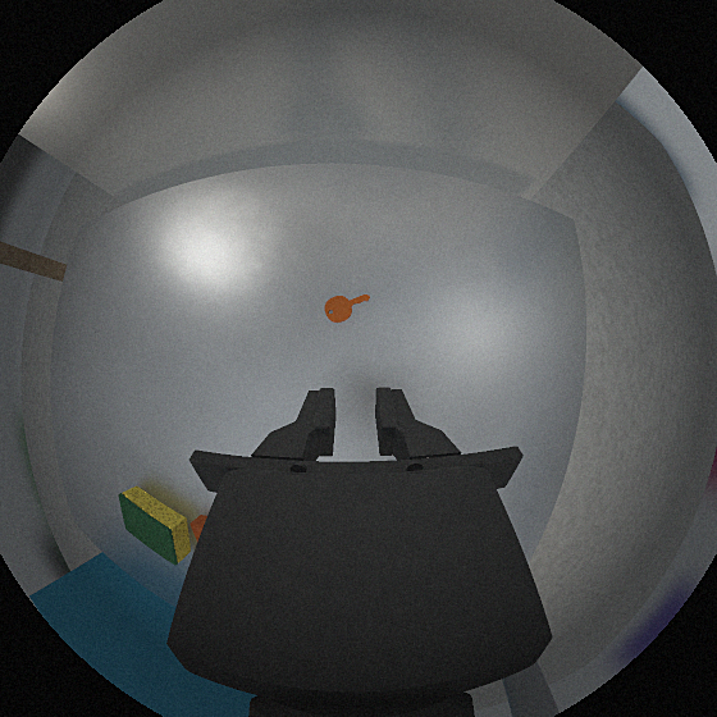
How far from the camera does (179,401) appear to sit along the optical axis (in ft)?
0.752

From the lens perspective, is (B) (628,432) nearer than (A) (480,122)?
No

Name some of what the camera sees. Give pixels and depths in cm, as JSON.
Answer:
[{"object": "key", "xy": [342, 307], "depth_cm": 21.8}, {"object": "sponge", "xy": [155, 524], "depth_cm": 18.7}]

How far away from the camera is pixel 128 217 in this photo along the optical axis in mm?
250

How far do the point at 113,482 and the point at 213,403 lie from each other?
0.290 m

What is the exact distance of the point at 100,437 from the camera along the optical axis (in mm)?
239

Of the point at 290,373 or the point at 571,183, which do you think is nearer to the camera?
the point at 290,373

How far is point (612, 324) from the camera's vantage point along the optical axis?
0.782 meters

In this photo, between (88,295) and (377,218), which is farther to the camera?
(88,295)

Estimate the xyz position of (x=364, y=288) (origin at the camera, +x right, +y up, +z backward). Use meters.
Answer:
(0.005, 0.062, -0.222)

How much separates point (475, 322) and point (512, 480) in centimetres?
16.7

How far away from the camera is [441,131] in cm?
24.3

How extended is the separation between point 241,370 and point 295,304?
82mm

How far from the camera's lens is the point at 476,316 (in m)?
0.215

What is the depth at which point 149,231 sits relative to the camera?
24.4 cm

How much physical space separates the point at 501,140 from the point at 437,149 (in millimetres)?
101

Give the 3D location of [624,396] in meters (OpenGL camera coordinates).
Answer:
(1.338, -0.190, -0.763)

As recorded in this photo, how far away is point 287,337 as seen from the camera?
0.224 meters
